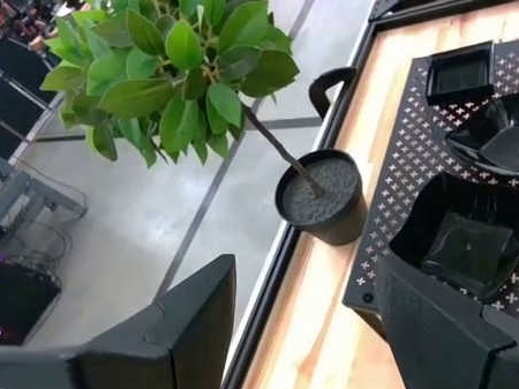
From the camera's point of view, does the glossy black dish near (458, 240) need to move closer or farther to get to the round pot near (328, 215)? farther
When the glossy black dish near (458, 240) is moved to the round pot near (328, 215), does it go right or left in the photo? left
